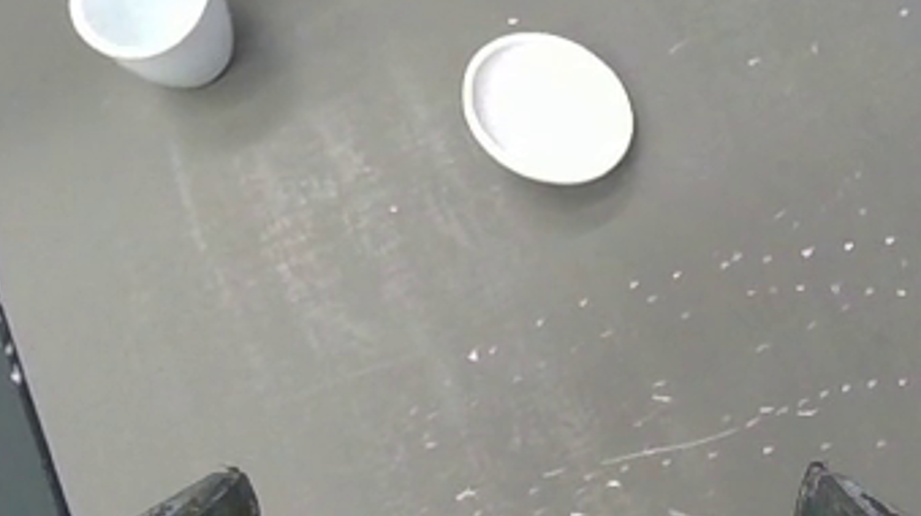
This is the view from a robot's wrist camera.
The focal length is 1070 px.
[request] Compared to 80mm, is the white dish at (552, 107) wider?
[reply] No
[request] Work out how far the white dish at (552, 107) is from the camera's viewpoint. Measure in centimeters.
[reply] Roughly 32.5cm
